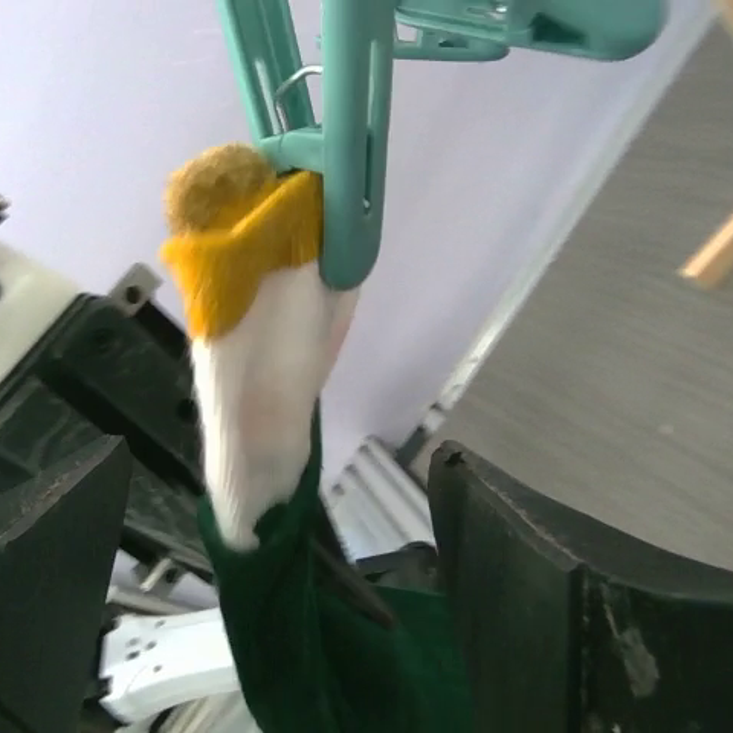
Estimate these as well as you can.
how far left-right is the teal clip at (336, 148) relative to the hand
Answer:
Roughly 1.2cm to the right for the teal clip at (336, 148).
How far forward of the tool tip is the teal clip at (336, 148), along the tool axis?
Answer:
Around 2.4cm to go.
